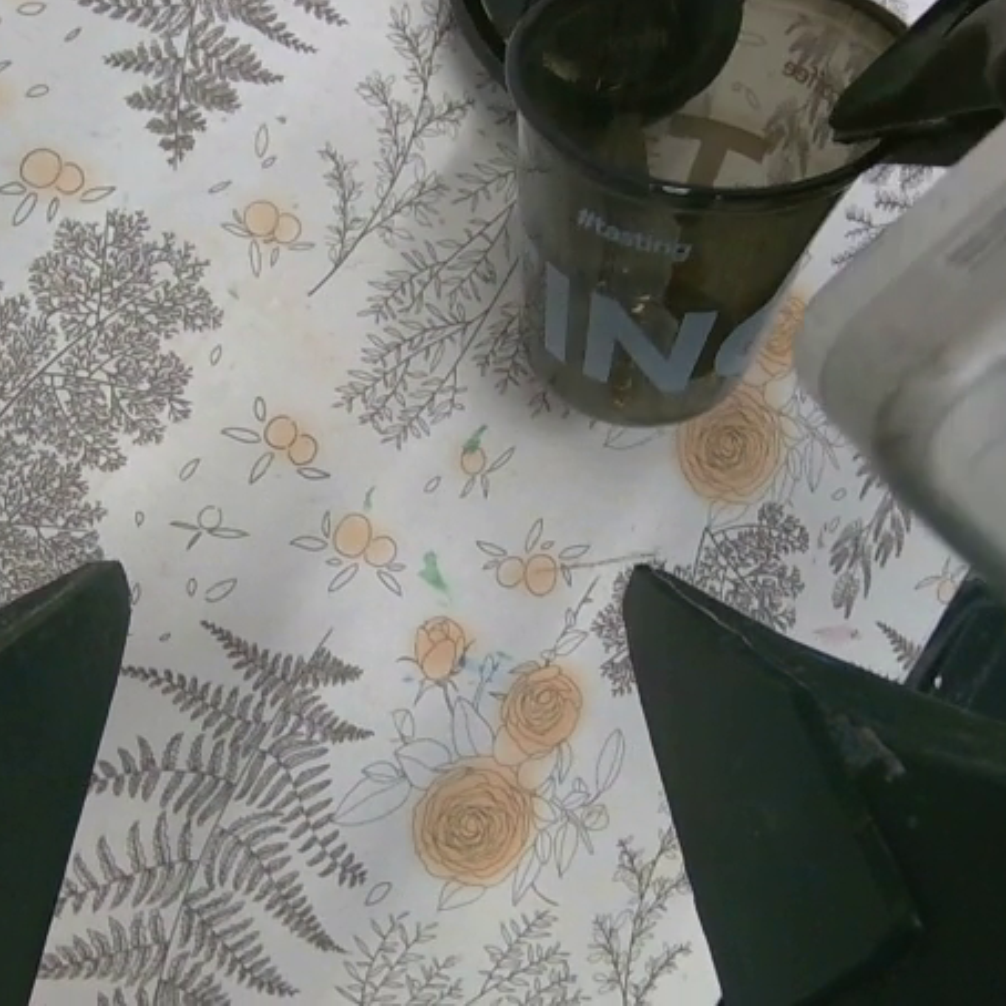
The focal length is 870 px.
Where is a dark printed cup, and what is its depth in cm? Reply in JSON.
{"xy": [674, 85], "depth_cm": 21.1}
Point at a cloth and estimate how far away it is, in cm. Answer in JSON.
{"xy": [103, 251], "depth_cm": 23.7}
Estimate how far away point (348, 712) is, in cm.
25.9
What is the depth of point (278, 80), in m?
0.246
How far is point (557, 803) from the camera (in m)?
0.276
